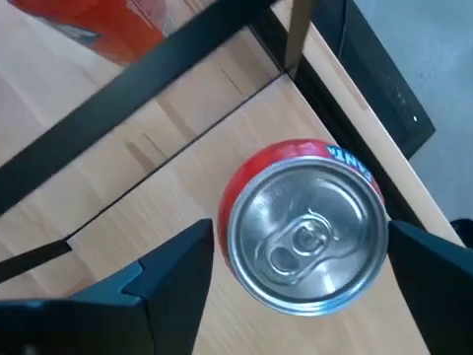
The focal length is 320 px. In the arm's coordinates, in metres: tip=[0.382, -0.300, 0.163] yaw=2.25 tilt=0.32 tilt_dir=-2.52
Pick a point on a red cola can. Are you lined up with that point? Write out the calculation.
Red cola can: pixel (304, 218)
Going straight down, the gripper lands at: (308, 232)
Offset right in the image ≈ -0.002 m
Offset up in the image ≈ 0.005 m
Image right, in the arm's axes = (cos(yaw), sin(yaw)) = (cos(2.25), sin(2.25)) = (-0.628, 0.778)
Image up, in the arm's axes = (-sin(yaw), cos(yaw)) = (-0.778, -0.628)
Move = offset right × image right + offset up × image up = -0.002 × (-0.628, 0.778) + 0.005 × (-0.778, -0.628) = (-0.003, -0.005) m
Goal = tip + move = (0.382, -0.300) + (-0.003, -0.005) = (0.379, -0.305) m
Distance to move = √((-0.003)² + (-0.005)²) = 0.006 m
Lined up (within 0.02 m)? 0.006 < 0.02, so yes
